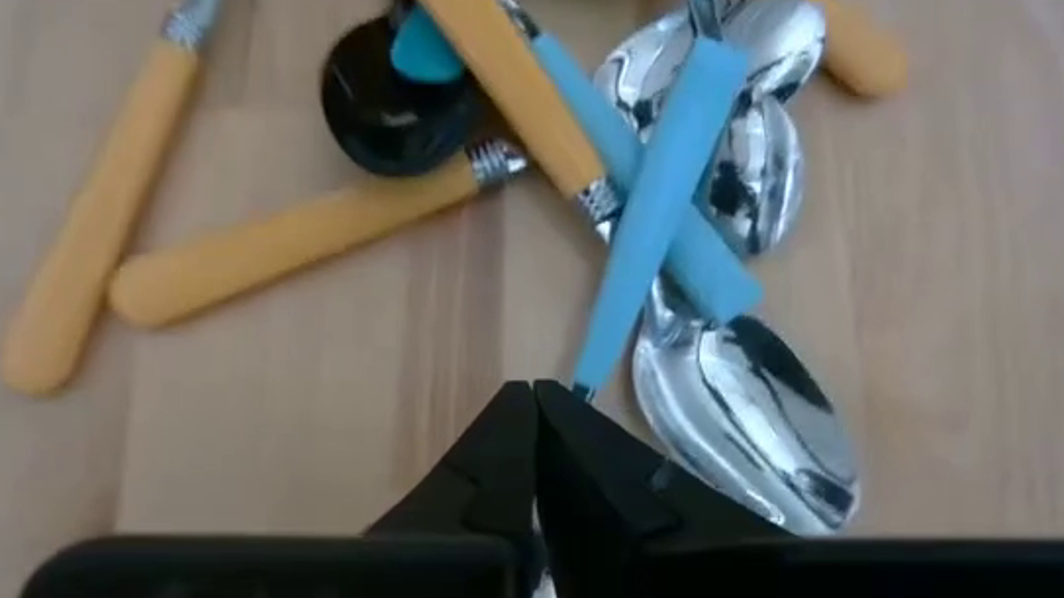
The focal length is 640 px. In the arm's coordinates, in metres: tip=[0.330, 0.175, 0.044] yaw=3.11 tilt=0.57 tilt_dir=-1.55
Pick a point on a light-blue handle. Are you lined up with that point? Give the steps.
Light-blue handle: at (592, 375)
Spot straight below the gripper: (514, 410)
Offset right in the image: about 0.018 m
Offset up in the image: about 0.009 m
Image right, in the arm's axes = (cos(yaw), sin(yaw)) = (cos(3.11), sin(3.11)) = (-1.000, 0.032)
Image up, in the arm's axes = (-sin(yaw), cos(yaw)) = (-0.032, -1.000)
Move = offset right * image right + offset up * image up = 0.018 * (-1.000, 0.032) + 0.009 * (-0.032, -1.000) = (-0.018, -0.008) m
New position = tip + move = (0.330, 0.175) + (-0.018, -0.008) = (0.312, 0.167) m
Distance to move = sqrt((-0.018)^2 + (-0.008)^2) = 0.01970 m
Lined up (within 0.02 m)? 0.01970 < 0.02, so yes
